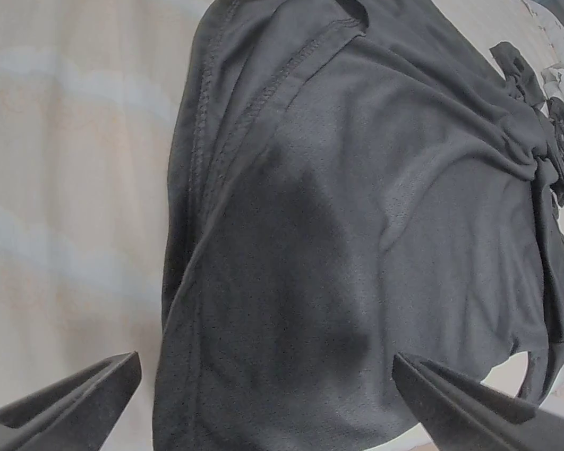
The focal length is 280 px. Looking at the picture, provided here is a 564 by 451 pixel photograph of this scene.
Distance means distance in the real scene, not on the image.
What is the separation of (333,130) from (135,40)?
110mm

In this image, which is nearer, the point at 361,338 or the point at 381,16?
the point at 361,338

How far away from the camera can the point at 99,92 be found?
0.10m

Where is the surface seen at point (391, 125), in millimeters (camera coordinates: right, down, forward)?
(71, -65, 167)

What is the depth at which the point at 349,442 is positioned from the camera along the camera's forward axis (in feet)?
0.39

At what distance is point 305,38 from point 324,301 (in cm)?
14.9

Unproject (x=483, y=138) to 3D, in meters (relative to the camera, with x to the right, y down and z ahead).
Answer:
(0.194, -0.083, 0.226)

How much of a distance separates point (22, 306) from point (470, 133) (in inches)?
12.77

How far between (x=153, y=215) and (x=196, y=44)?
8.6cm

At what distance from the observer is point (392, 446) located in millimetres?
143

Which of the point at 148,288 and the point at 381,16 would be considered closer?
the point at 148,288

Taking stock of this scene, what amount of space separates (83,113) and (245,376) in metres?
0.13

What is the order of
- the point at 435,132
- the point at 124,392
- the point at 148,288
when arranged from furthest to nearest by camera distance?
the point at 435,132 > the point at 148,288 > the point at 124,392

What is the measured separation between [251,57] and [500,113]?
11.81 inches

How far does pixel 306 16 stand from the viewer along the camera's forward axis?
0.15m

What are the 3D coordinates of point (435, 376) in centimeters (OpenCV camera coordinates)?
(4.8, 4.6, 7.3)

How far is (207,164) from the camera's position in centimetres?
11.0

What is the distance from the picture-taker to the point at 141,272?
0.10 meters

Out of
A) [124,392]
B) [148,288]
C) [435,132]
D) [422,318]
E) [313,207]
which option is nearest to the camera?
[124,392]

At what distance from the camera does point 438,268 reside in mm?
168

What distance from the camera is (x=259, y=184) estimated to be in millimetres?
119

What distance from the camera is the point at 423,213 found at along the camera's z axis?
167 millimetres

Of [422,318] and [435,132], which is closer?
[422,318]
